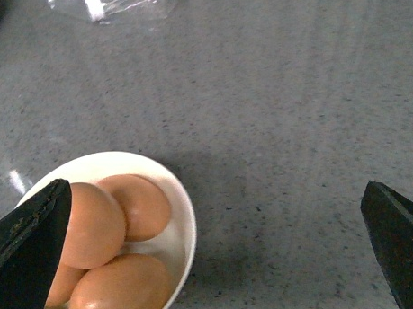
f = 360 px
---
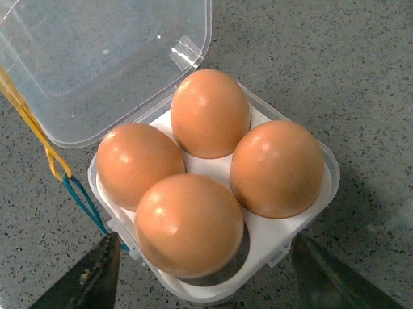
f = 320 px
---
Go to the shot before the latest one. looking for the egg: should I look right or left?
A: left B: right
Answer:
A
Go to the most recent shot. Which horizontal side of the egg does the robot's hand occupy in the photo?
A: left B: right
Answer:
A
